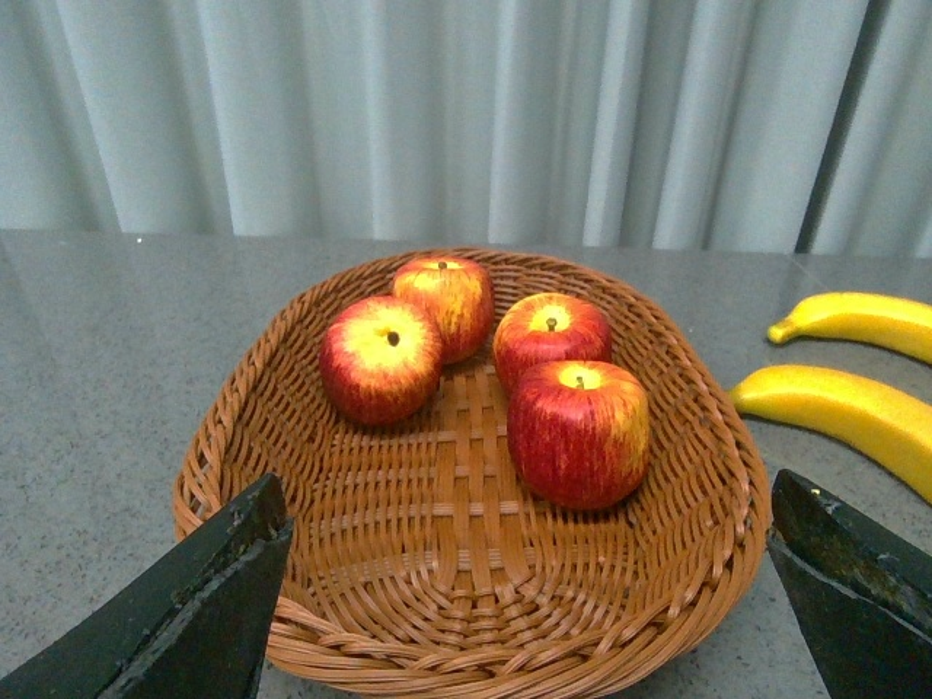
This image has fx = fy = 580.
fingers to the apple basket at 219,468 forward along the gripper's pointing direction: 3.9 inches.
the apple basket at 219,468 horizontal side vs hand: Left.
